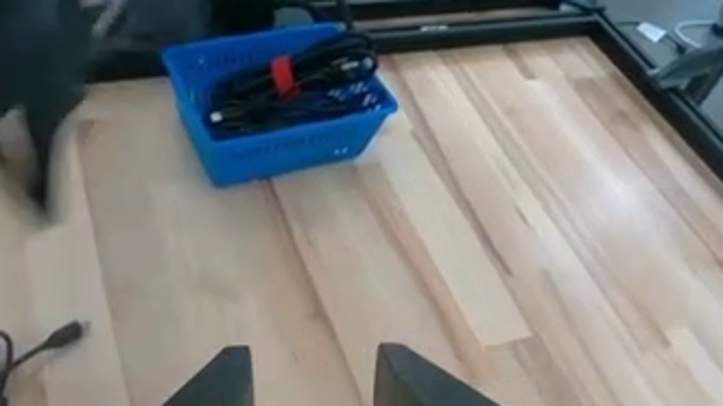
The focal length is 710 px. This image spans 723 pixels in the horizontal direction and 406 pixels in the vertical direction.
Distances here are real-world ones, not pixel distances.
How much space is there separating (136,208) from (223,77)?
0.128m

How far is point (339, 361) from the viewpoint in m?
0.447

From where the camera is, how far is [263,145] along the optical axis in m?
0.505

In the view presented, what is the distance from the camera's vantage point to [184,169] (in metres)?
0.528

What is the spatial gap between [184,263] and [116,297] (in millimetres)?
53

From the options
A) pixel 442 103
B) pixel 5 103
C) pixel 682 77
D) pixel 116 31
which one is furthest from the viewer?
pixel 682 77

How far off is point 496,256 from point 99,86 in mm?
344

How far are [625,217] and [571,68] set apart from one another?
0.192m

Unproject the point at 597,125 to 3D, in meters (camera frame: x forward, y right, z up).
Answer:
(0.677, 0.206, 0.067)

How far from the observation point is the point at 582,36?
0.773 m

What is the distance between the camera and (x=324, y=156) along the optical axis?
55.2 cm

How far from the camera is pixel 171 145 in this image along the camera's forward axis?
54.3cm

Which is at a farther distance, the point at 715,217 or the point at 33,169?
the point at 715,217

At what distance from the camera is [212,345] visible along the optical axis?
0.432m

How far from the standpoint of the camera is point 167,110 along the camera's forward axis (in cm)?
56.8

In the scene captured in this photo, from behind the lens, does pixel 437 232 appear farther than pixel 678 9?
No

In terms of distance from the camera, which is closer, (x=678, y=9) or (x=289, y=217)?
(x=289, y=217)

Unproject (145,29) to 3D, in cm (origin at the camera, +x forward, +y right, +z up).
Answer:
(60.2, -18.7, 15.0)

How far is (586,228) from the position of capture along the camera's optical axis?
1.912ft

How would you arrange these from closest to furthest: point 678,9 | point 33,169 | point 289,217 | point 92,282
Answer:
point 33,169
point 92,282
point 289,217
point 678,9

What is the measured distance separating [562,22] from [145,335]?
532 millimetres

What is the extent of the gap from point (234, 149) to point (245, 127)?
31mm

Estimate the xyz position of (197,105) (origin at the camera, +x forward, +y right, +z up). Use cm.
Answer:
(53.2, -12.5, 7.4)
